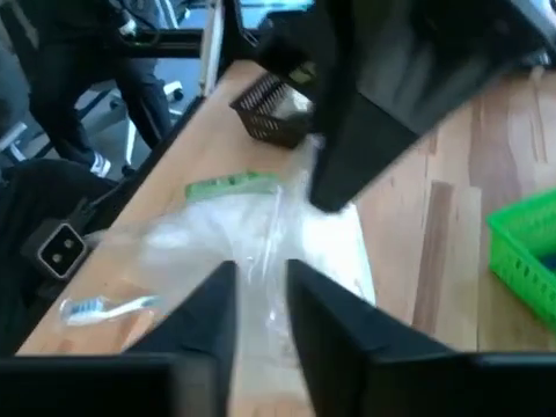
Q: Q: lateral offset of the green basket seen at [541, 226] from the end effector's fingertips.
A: About 9.2 in right.
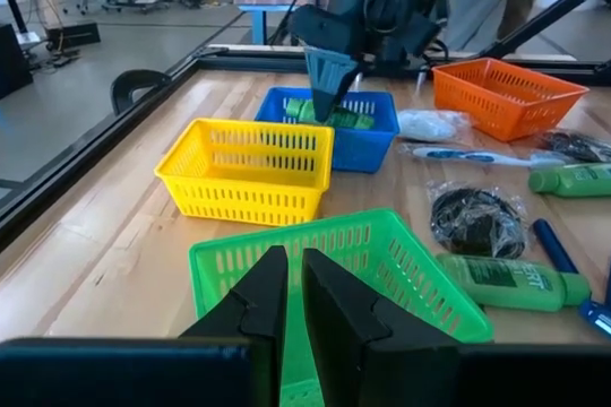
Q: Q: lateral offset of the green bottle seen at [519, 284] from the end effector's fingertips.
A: About 6.9 in right.
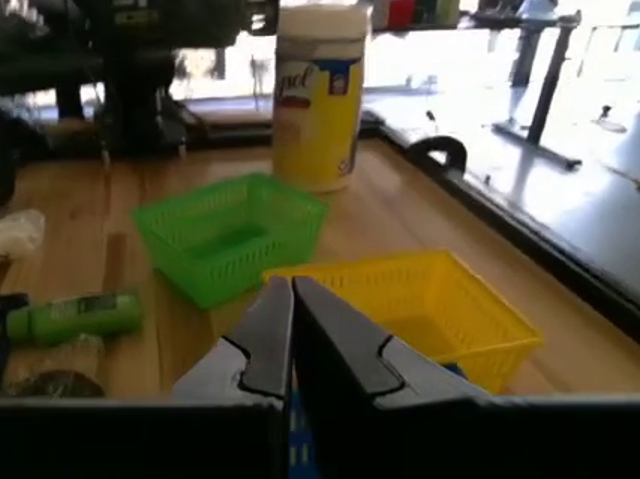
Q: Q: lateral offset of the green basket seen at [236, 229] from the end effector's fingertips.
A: About 1.0 in left.
